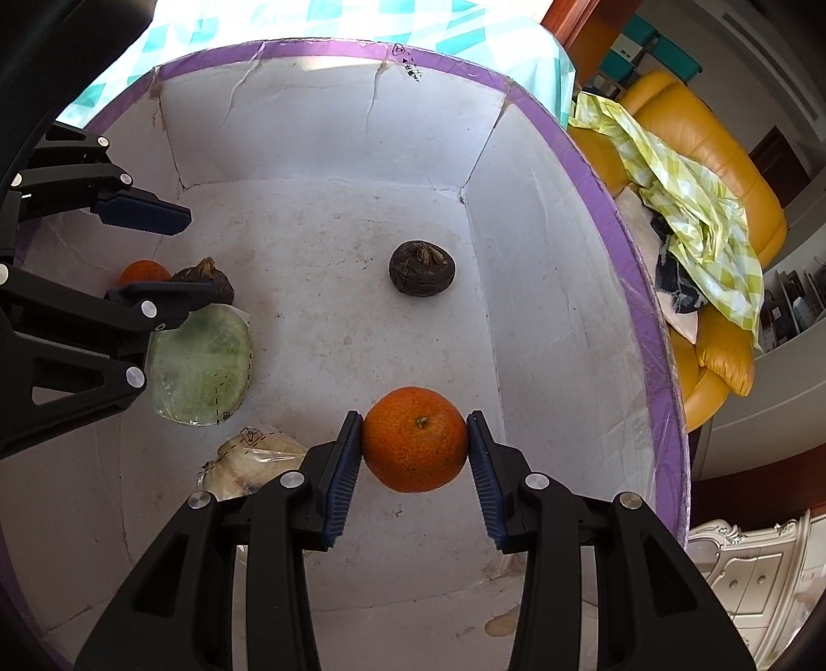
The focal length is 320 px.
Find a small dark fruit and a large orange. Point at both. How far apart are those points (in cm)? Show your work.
Small dark fruit: at (423, 269), depth ≈ 18.5 cm
Large orange: at (414, 434), depth ≈ 10.2 cm
Gap in the image plane ≈ 7.4 cm
Depth gap = 18.5 - 10.2 = 8.3 cm
Distance = √(gap in the image plane² + depth gap²) = √(7.4² + 8.3²) = 11.1 cm
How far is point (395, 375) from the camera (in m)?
0.179
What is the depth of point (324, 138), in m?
0.190
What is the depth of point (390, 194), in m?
0.228
